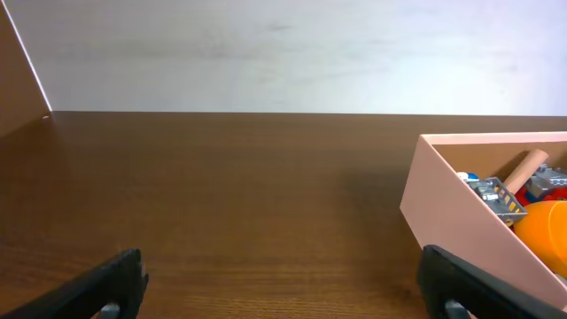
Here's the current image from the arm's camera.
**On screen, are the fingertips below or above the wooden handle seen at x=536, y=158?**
below

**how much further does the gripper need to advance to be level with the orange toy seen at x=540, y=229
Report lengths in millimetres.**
104 mm

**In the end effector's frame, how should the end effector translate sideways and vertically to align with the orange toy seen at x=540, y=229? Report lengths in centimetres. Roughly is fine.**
right: 20 cm, then down: 7 cm

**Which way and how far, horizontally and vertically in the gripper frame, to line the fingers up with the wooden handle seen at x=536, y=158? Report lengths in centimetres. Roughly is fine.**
right: 27 cm, then down: 6 cm

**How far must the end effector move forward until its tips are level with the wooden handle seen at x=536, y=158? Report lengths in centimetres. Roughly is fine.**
20 cm

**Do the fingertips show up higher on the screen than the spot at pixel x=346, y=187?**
no

